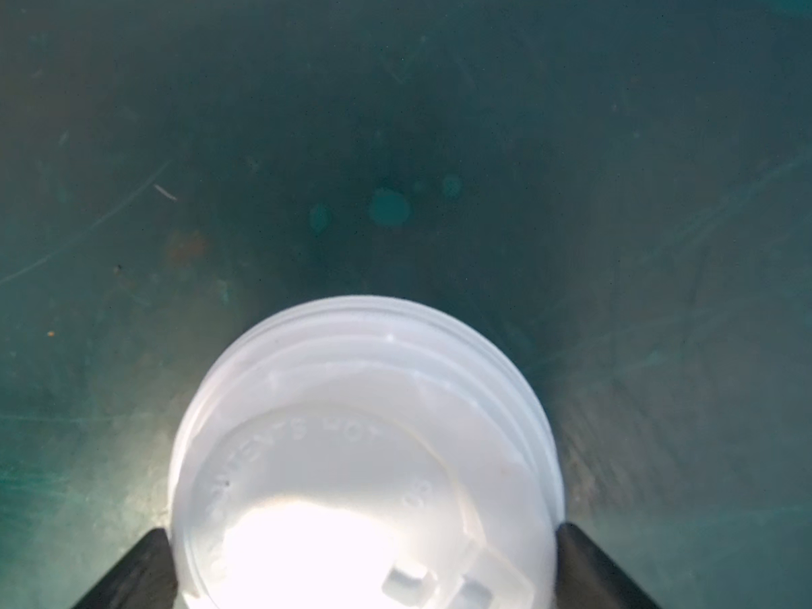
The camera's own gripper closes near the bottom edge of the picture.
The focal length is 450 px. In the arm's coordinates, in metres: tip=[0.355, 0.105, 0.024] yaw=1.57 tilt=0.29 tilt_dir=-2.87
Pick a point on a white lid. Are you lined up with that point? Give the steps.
White lid: pixel (370, 499)
Where the gripper would land: (352, 561)
Offset right in the picture ≈ 0.004 m
Offset up in the picture ≈ 0.021 m
Picture right, in the arm's axes = (cos(yaw), sin(yaw)) = (cos(1.57), sin(1.57)) = (0.001, 1.000)
Picture up, in the arm's axes = (-sin(yaw), cos(yaw)) = (-1.000, 0.001)
Move = offset right × picture right + offset up × picture up = 0.004 × (0.001, 1.000) + 0.021 × (-1.000, 0.001) = (-0.021, 0.004) m
New position = tip + move = (0.355, 0.105) + (-0.021, 0.004) = (0.334, 0.109) m
Distance to move = √((-0.021)² + 0.004²) = 0.021 m
Lined up (within 0.02 m)? 0.021 ≥ 0.02, so no
